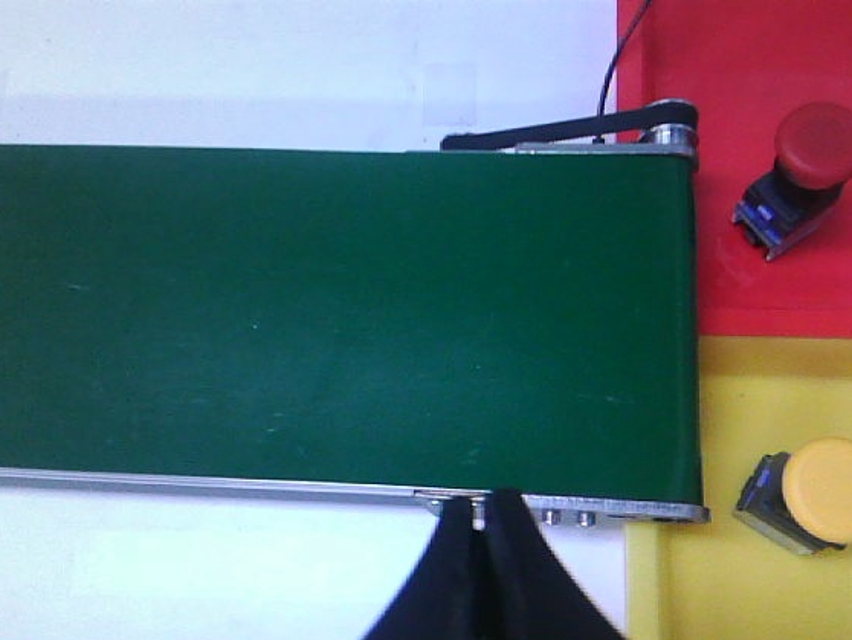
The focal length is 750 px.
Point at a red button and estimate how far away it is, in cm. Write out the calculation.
Pixel: (822, 138)
Opposite edges: (803, 106), (841, 182)
Size in pixels = √((841 - 803)² + (182 - 106)²) = 85 px
Actual size ≈ 3.7 cm
Depth = focal length · actual size / size in pixels = 750 · 3.7 / 85 = 32.6 cm
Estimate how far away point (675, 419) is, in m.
0.29
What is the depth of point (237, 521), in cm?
36.3
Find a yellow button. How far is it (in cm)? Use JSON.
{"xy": [835, 481], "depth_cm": 27.3}
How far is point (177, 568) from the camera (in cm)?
35.8
